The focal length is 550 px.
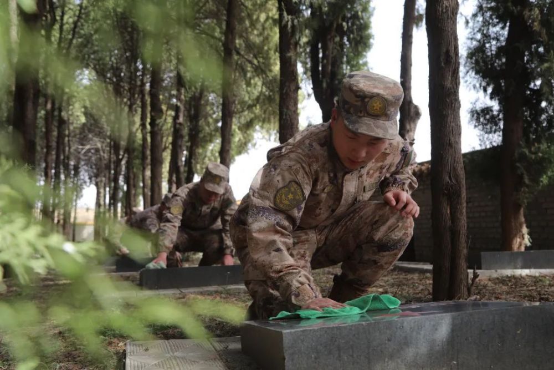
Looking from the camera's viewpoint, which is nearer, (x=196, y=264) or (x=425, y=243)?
(x=196, y=264)

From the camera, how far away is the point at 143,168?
1728cm

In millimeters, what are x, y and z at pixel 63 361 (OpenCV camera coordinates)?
(-1049, 868, 2688)

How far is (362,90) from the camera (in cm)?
282

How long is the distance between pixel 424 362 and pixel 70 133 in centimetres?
2405

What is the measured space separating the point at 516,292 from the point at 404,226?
2845mm

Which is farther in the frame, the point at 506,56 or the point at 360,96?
the point at 506,56

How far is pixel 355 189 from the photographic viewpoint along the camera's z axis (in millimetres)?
3346

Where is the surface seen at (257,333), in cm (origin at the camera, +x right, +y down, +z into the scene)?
(-8, 63, 231)

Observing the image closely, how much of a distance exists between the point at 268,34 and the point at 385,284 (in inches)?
305

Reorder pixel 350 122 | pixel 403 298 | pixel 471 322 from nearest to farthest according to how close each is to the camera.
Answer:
pixel 471 322 → pixel 350 122 → pixel 403 298

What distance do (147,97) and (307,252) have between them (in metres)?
17.9

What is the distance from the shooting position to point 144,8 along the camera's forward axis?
833mm

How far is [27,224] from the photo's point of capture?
741 mm

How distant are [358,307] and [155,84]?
959 cm

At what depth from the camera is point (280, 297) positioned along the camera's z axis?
279 centimetres

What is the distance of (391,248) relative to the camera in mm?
3312

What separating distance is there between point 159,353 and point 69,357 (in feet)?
1.73

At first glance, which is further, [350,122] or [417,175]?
[417,175]

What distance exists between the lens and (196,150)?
55.7ft

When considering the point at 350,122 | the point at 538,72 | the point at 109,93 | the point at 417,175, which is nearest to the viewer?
the point at 109,93

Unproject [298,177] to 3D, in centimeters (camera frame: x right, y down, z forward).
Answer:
(12, -4, 295)

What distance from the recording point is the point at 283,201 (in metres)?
2.84
